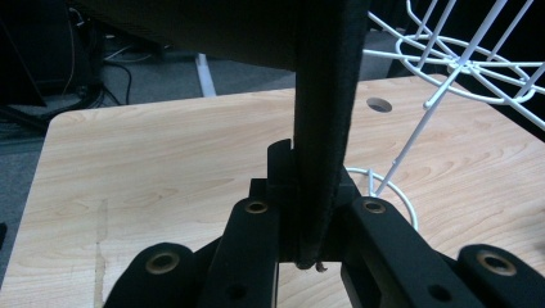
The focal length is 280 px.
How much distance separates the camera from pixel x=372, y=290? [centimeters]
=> 6.9
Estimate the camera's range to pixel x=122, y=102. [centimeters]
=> 138.9
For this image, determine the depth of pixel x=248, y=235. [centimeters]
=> 6.5
